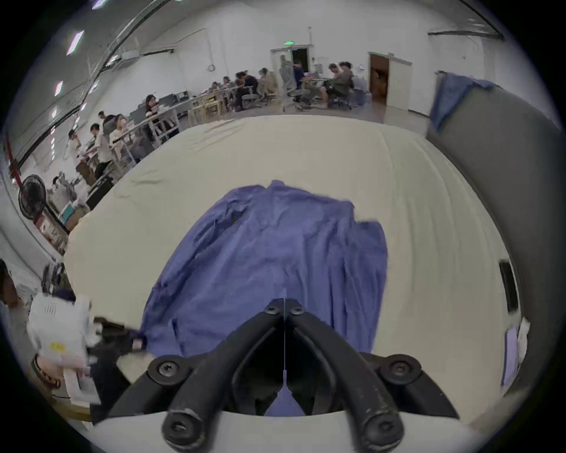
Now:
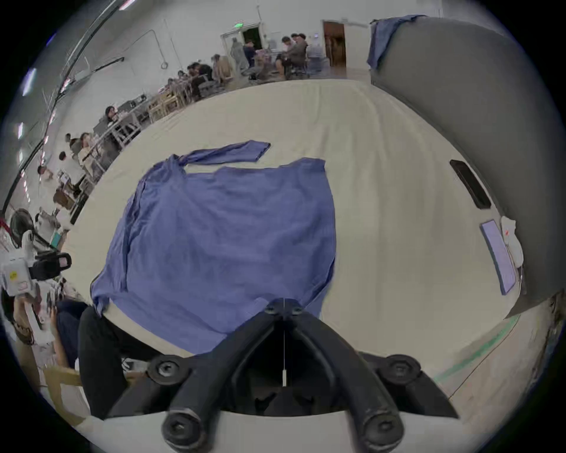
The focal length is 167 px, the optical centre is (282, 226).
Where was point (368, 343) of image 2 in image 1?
out of view
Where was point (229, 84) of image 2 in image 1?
[272, 100]
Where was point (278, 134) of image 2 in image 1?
[362, 204]
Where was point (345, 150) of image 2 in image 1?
[429, 245]
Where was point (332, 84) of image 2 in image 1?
[393, 134]
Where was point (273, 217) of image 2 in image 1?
[369, 332]
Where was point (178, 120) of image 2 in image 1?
[226, 134]
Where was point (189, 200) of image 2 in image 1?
[259, 280]
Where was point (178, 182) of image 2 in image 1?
[237, 240]
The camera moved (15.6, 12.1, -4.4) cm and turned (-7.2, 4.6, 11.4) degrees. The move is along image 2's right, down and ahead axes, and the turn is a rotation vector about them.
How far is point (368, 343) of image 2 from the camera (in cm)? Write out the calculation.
Same point in image 1: out of view, so can't triangulate
Estimated depth ~ 15.8 cm
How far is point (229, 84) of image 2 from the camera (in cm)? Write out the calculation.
Same point in image 1: (272, 100)
Lens distortion: too large to triangulate
Estimated depth ~ 339.7 cm
